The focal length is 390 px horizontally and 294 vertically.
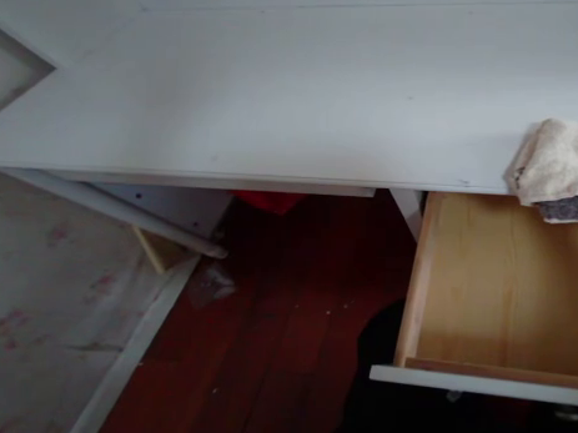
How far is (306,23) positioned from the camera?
2.475 ft

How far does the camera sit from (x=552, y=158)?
0.358 meters

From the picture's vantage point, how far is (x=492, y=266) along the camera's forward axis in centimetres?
53.3

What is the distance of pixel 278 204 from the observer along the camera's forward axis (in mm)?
1456

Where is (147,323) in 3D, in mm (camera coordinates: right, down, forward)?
(-384, 427, 1522)

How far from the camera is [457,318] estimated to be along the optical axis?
522 mm

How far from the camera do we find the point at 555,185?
0.344 metres

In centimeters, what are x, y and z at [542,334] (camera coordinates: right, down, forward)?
(32.9, 21.3, 45.8)

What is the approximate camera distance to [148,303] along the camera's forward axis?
1507 millimetres

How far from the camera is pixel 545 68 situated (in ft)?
1.686

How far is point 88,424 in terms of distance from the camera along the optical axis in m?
1.429

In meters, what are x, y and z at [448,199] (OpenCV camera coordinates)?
(0.264, -0.032, 0.607)
